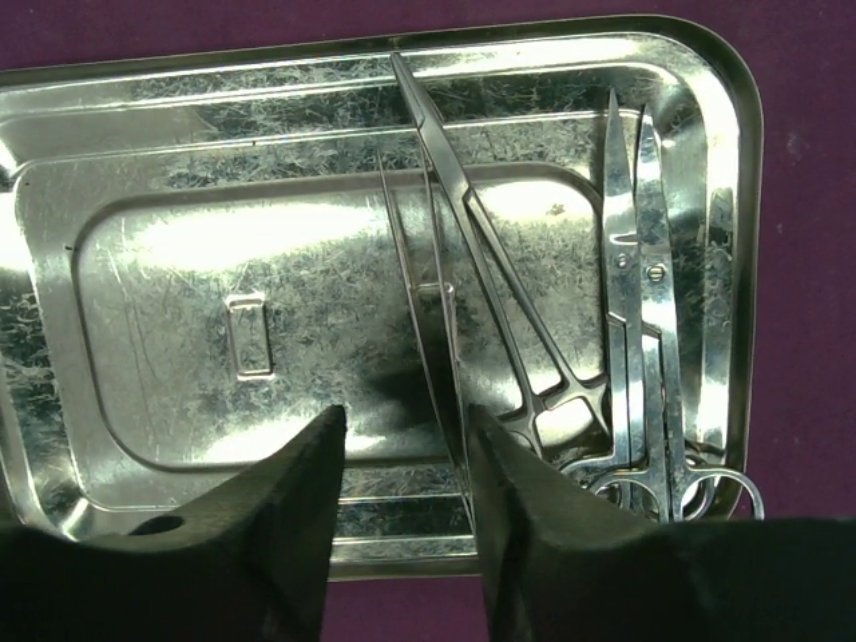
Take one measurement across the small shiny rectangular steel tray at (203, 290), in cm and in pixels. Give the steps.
Physical size ~ 16.8 cm
Edge pixels: (371, 40), (391, 572)
Size in pixels = sqrt((391 - 371)**2 + (572 - 40)**2) = 532 px
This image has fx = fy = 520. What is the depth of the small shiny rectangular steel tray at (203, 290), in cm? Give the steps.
Depth = focal length * physical size / size in pixels = 520 * 16.8 / 532 = 16.4 cm
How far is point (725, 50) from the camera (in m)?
0.139
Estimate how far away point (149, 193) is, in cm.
16.0
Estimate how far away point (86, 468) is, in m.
0.179
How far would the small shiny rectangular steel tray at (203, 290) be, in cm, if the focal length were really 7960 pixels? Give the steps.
Depth = focal length * physical size / size in pixels = 7960 * 16.8 / 532 = 251.4 cm
